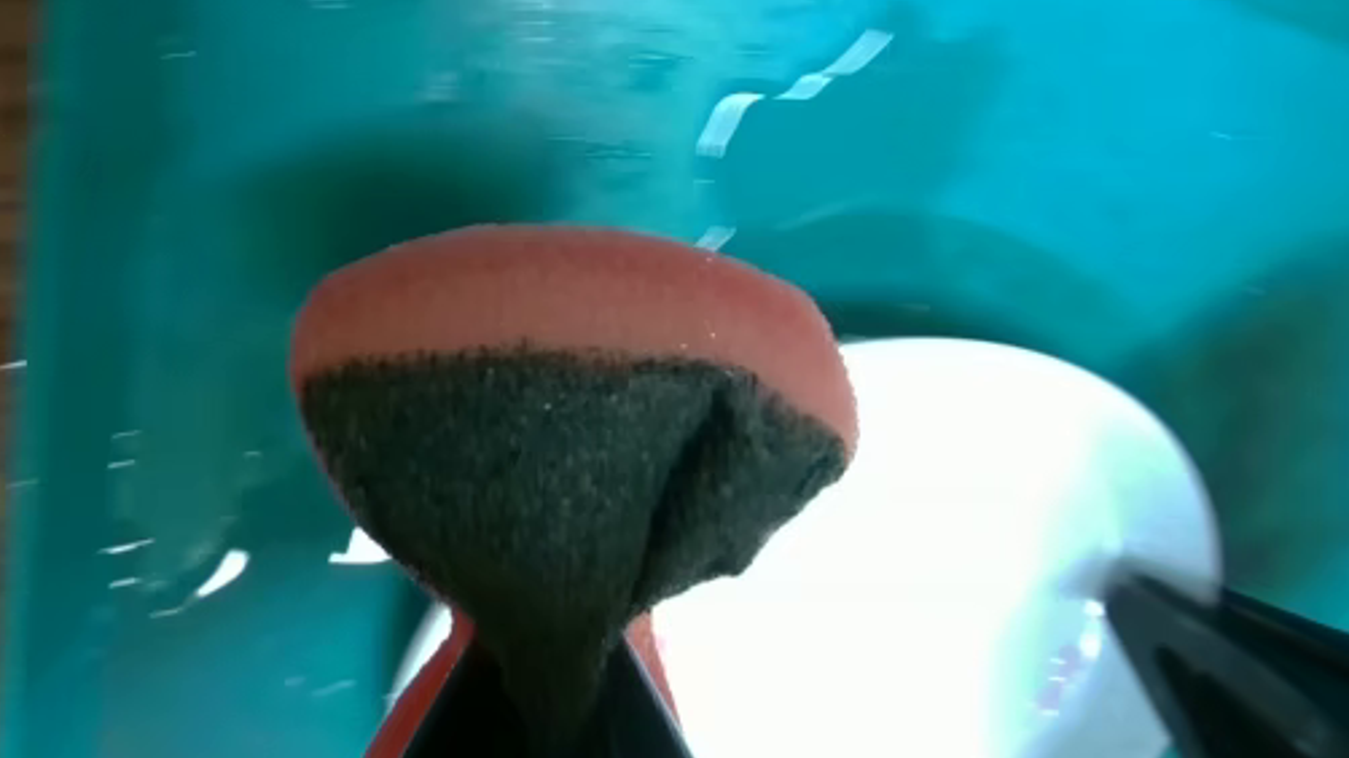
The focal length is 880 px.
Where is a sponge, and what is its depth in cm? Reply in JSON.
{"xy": [576, 399], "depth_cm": 7.0}
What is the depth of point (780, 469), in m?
0.08
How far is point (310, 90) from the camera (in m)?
0.14
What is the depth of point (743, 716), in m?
0.21
